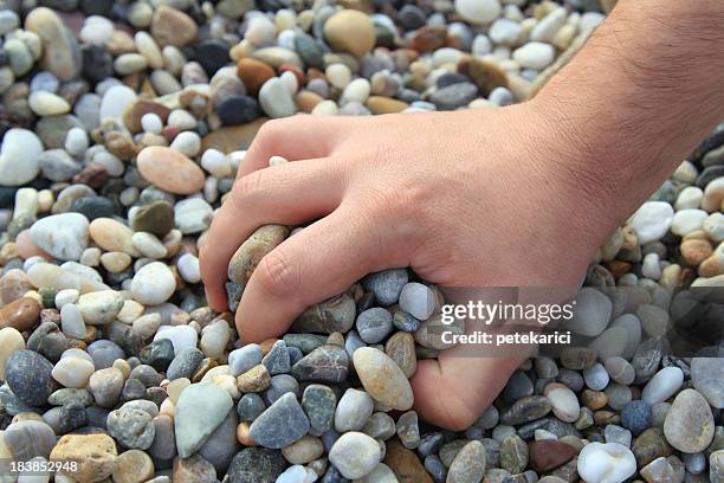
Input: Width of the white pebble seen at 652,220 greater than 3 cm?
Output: No.
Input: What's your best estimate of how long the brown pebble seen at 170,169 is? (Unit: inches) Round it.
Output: I make the brown pebble seen at 170,169 about 1 in.
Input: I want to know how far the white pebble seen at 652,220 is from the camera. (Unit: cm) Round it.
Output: About 48 cm.
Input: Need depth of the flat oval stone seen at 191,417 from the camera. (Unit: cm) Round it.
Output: About 38 cm.
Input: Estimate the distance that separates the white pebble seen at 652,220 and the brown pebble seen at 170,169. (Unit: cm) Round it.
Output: Roughly 20 cm in a straight line.
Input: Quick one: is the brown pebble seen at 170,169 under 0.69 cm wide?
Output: No.
